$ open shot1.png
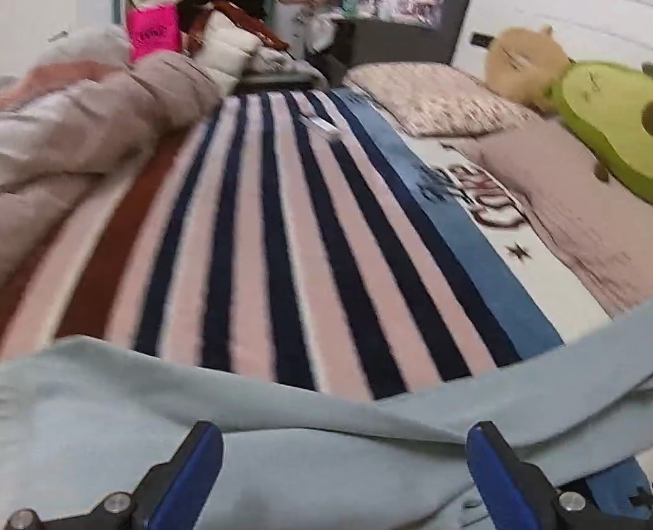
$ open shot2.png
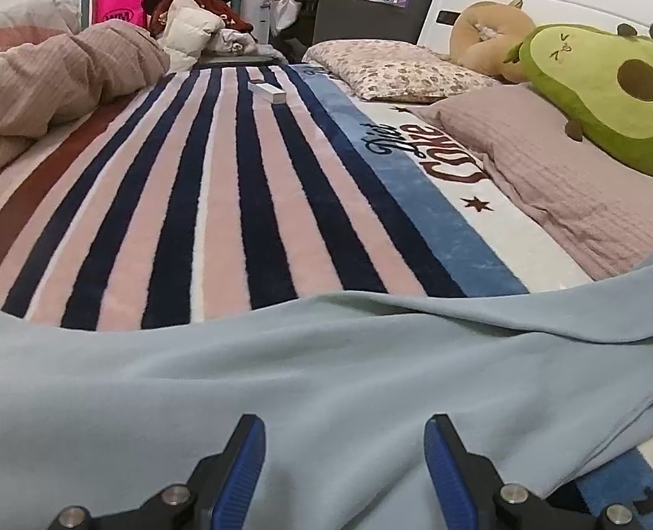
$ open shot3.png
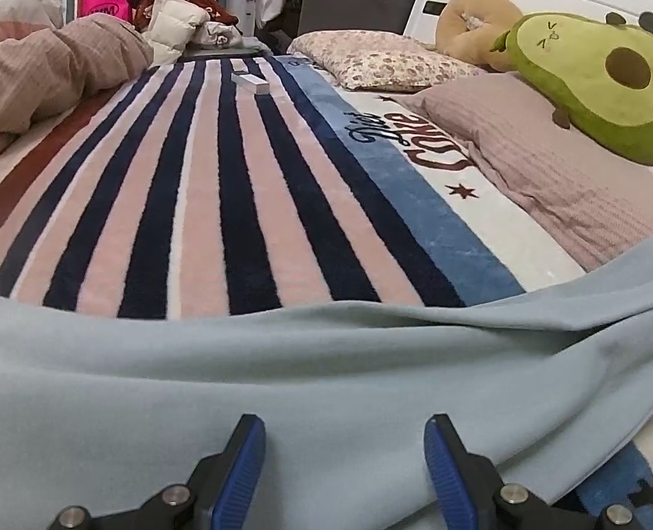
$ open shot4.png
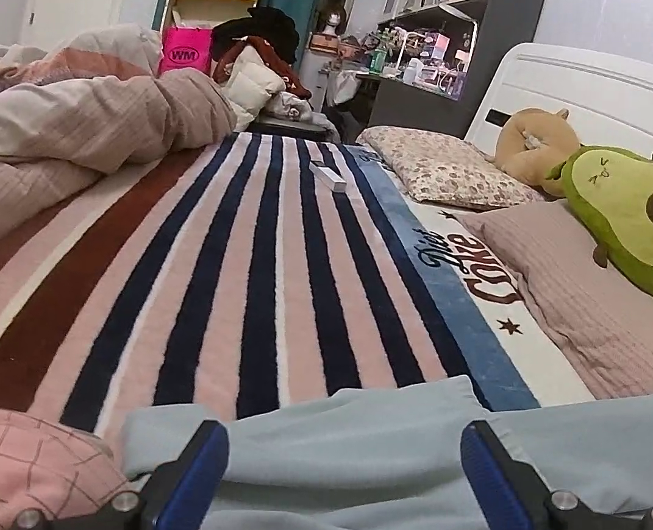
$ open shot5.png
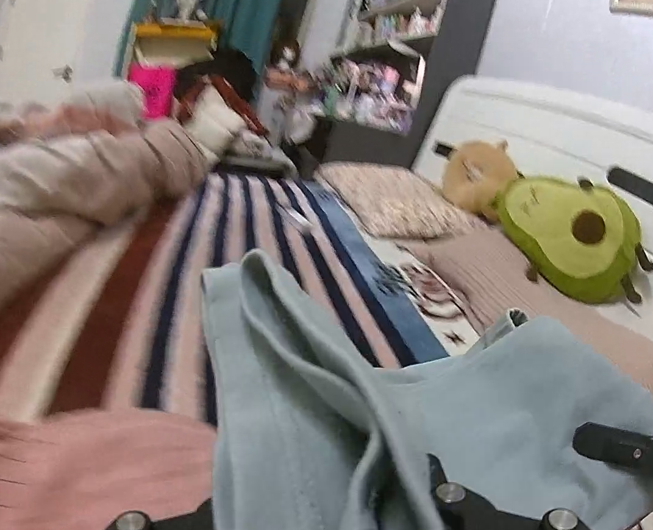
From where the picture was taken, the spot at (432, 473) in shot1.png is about 20 centimeters away.
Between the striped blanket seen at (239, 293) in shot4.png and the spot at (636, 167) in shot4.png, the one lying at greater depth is the spot at (636, 167) in shot4.png.
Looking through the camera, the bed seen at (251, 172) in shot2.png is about 42 centimeters away.
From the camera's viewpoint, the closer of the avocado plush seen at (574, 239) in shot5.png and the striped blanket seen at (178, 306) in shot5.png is the striped blanket.
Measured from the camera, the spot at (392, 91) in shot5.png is 206 centimeters away.
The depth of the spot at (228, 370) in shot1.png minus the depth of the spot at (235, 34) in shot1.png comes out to -126 centimeters.
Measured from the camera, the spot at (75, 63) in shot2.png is 50 centimeters away.
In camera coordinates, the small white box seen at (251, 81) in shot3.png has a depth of 70 centimeters.
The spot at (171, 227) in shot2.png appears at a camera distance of 32 centimeters.
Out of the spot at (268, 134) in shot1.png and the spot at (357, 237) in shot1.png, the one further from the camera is the spot at (268, 134) in shot1.png.
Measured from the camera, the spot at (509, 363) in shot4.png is 39 centimeters away.
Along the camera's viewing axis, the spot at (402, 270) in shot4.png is 53 centimeters out.
